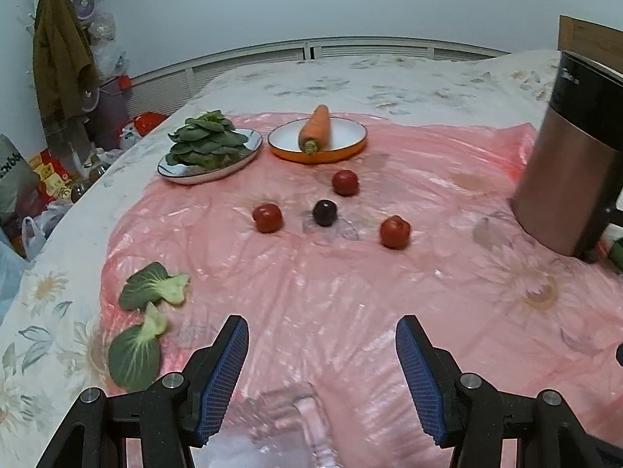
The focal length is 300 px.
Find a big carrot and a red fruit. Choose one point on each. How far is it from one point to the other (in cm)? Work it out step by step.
Big carrot: at (313, 135), depth: about 43.1 cm
Red fruit: at (268, 217), depth: about 32.2 cm
Gap across the image: about 14.2 cm
Depth gap = 43.1 - 32.2 = 10.9 cm
Distance = sqrt(gap across the image^2 + depth gap^2) = sqrt(14.2^2 + 10.9^2) = 17.9 cm
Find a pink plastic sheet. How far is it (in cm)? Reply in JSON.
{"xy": [531, 318], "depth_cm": 21.2}
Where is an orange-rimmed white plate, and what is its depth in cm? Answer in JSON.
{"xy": [349, 135], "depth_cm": 50.7}
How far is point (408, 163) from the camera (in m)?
0.425
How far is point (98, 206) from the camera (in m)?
0.430
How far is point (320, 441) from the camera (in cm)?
16.6
